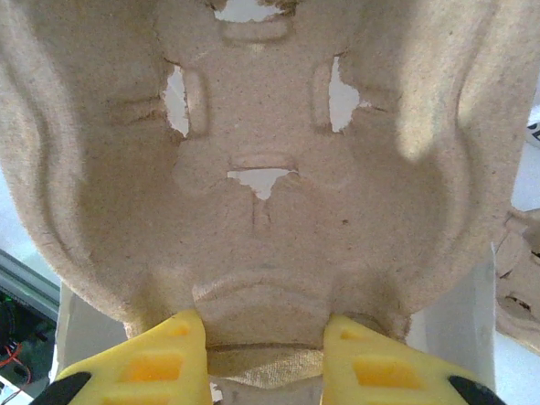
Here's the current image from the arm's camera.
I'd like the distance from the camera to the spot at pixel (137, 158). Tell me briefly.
From where the picture was taken, the spot at pixel (137, 158) is about 3.5in away.
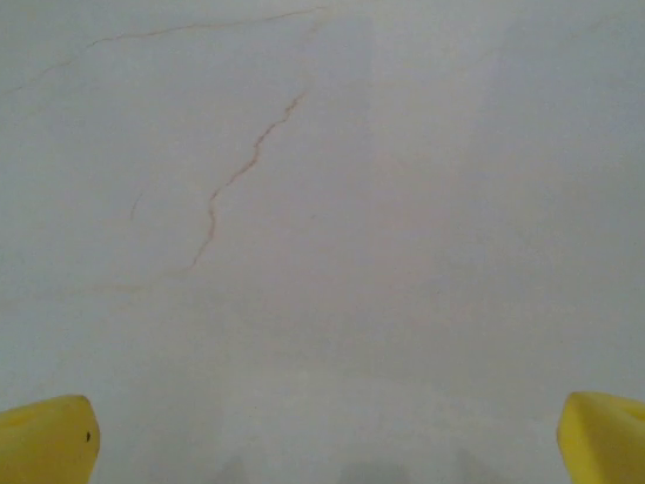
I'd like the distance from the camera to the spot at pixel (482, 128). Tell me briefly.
From where the picture was taken, the spot at pixel (482, 128) is about 8.0in away.
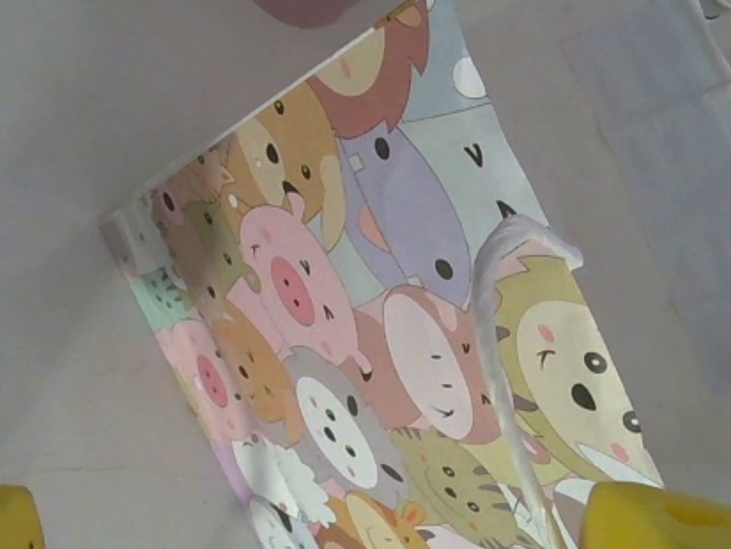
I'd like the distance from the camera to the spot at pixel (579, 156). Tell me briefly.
From where the picture was taken, the spot at pixel (579, 156) is about 11.3in away.
